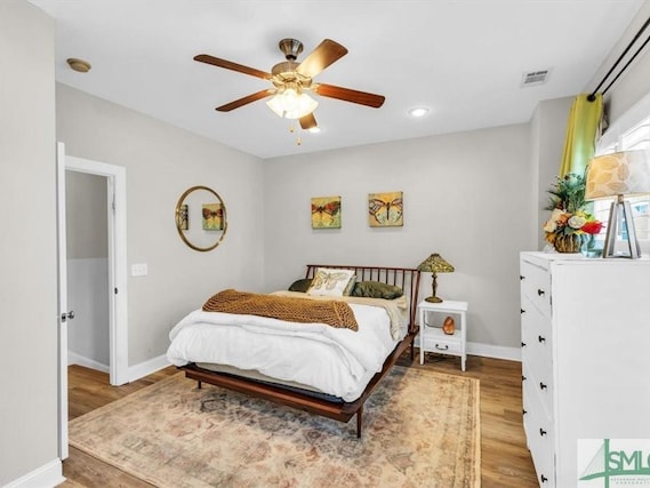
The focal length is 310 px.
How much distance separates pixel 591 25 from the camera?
6.42 ft

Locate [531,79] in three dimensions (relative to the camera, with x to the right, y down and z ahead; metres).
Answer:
(1.75, -1.39, 2.62)

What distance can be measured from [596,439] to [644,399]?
0.87 ft

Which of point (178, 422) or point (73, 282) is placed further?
point (73, 282)

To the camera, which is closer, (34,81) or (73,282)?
(34,81)

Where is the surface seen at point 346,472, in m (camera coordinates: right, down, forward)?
(0.14, 1.43, 1.97)

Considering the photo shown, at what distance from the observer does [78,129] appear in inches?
113

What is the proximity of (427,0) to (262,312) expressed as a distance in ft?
8.00

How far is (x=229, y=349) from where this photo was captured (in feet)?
8.58

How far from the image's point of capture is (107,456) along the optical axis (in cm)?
214

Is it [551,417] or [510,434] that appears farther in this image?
[510,434]

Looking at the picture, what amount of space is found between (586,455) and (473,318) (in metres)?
2.59

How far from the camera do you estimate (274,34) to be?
2.07 meters

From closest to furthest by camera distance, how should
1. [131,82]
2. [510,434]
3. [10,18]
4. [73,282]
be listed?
[10,18], [510,434], [131,82], [73,282]

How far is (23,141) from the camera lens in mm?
1785

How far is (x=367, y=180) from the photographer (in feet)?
14.7

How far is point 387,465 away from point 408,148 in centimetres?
357

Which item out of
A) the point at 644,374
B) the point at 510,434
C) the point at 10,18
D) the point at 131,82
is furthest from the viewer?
the point at 131,82

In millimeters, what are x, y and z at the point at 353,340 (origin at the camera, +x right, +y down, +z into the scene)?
(216, 721, 2357)

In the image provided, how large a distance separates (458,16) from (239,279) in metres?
4.03

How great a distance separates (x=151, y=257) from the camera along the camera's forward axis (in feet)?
11.5

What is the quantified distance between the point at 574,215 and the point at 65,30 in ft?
11.0

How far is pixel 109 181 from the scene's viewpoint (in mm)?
3168
